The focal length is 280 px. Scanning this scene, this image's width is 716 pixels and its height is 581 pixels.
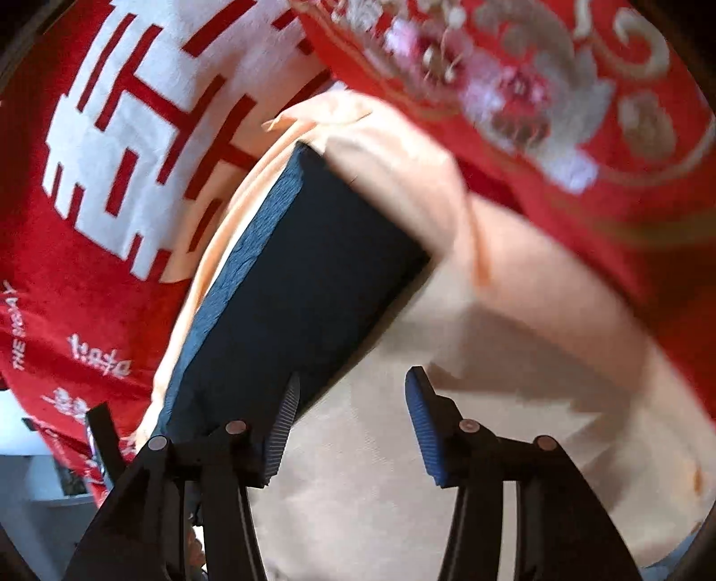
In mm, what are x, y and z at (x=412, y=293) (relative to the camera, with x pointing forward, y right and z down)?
(147, 31, -5)

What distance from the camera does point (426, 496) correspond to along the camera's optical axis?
0.119 m

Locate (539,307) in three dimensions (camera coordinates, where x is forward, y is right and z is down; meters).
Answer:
(0.110, 0.087, 0.003)

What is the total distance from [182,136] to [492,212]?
0.838 ft

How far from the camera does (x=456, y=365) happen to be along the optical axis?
0.130 m

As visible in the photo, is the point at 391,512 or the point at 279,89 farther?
the point at 279,89

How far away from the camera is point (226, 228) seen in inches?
10.19

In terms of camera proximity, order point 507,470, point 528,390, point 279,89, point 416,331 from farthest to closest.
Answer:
point 279,89 > point 416,331 > point 528,390 > point 507,470

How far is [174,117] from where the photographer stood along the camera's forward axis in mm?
162

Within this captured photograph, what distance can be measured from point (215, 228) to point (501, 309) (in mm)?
288

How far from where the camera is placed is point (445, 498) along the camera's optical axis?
0.112 m

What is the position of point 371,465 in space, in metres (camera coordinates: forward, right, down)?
(0.142, 0.010, 0.096)

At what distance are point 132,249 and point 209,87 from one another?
0.615 ft

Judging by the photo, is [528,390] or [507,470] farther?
[528,390]

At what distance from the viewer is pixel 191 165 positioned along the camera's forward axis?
204 mm

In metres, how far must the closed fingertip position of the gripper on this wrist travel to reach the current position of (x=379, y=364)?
0.024

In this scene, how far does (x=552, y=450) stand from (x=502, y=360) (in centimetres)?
6.1

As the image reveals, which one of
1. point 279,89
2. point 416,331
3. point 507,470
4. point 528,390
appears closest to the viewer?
point 507,470

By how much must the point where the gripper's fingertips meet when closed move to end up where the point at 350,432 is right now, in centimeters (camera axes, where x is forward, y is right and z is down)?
(2.4, -0.4, 4.2)

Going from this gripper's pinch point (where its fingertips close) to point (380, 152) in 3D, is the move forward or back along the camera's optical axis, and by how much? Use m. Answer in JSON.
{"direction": "forward", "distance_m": 0.033}

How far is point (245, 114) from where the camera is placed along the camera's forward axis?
0.198 metres

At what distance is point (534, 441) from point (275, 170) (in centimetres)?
26.2

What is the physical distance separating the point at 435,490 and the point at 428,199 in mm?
161

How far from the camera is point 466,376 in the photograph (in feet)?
0.415

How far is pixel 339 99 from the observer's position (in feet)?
0.608

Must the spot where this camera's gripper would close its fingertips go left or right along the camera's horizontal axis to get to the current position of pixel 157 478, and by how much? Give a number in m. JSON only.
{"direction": "left", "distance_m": 0.056}
